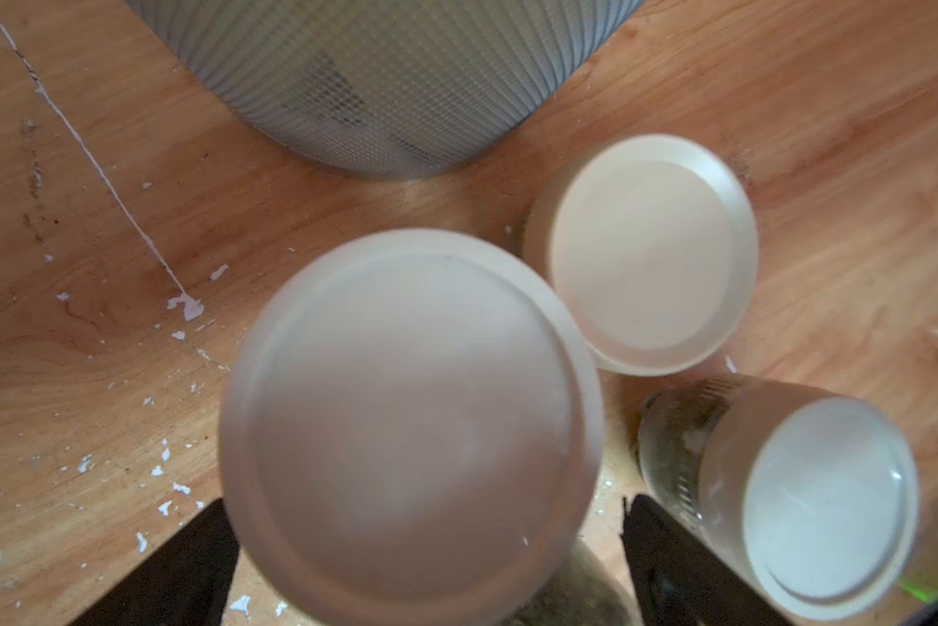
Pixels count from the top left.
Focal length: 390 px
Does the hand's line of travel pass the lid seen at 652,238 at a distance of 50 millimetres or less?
nope
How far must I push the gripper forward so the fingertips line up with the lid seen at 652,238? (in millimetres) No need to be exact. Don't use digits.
seventy millimetres
